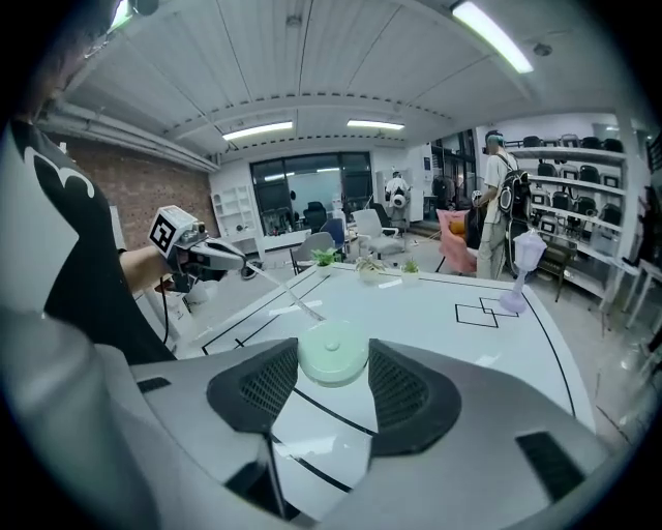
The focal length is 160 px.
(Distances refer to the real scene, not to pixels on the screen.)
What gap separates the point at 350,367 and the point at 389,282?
422 millimetres

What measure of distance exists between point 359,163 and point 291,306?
5.130m

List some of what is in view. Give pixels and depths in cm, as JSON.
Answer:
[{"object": "round pale green tape measure", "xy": [333, 358], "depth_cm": 9.0}]

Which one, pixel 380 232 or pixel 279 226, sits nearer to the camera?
pixel 380 232

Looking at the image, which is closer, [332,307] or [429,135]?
[332,307]

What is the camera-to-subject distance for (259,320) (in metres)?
0.377

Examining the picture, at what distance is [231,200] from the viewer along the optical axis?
11.227 ft

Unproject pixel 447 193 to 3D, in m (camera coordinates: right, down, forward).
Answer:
(4.233, -2.628, 4.740)

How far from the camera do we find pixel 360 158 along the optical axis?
425.6cm

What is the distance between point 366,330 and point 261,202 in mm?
4709

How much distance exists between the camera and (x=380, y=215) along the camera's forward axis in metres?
2.511

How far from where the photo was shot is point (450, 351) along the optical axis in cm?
21.8

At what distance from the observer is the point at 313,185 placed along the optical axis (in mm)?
4304

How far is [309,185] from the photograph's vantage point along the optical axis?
4.275m

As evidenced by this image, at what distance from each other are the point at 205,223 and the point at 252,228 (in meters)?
1.188

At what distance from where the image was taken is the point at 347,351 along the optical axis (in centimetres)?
9.4

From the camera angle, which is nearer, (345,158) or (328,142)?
(328,142)

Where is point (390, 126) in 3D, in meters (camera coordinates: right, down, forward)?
(1.176, -2.826, 2.491)
